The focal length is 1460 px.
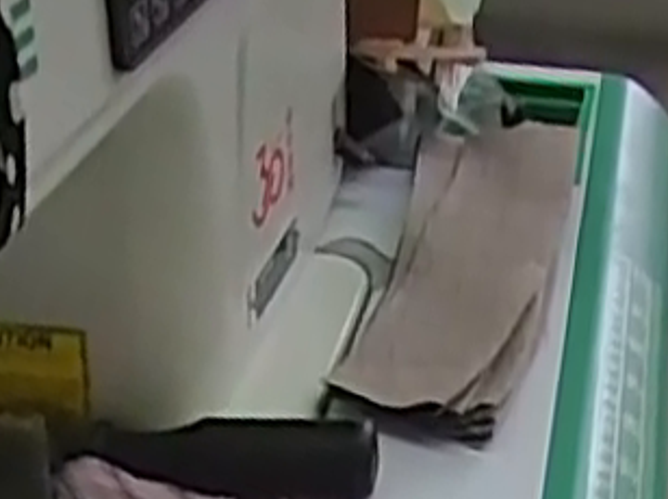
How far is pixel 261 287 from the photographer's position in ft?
1.711

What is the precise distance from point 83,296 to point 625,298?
230mm

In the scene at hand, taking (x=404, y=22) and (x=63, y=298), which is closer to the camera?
(x=63, y=298)

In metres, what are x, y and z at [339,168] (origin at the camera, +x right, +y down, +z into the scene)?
(0.002, -0.034, 0.611)

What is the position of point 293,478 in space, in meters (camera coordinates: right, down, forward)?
(-0.012, 0.069, 0.443)

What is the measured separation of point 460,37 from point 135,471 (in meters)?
0.310

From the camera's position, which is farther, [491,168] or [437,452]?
[491,168]

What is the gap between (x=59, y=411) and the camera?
463 mm

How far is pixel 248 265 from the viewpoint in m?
0.499

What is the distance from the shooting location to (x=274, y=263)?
0.529 m

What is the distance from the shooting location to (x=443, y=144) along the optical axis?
2.096 ft

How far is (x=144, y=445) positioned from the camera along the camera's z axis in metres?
0.451

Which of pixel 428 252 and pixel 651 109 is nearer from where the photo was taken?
pixel 428 252

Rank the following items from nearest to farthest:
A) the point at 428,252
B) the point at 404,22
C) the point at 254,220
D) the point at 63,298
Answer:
the point at 63,298 → the point at 254,220 → the point at 428,252 → the point at 404,22

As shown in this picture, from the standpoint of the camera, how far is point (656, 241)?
632mm

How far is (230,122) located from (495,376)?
12.1cm

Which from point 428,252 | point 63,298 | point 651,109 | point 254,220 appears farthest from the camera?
point 651,109

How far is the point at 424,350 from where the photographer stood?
0.503m

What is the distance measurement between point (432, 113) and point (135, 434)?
252 millimetres

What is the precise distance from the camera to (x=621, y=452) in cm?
48.7

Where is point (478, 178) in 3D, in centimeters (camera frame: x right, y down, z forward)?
(5.9, -2.9, 59.4)

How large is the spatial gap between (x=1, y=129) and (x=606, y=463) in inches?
9.88
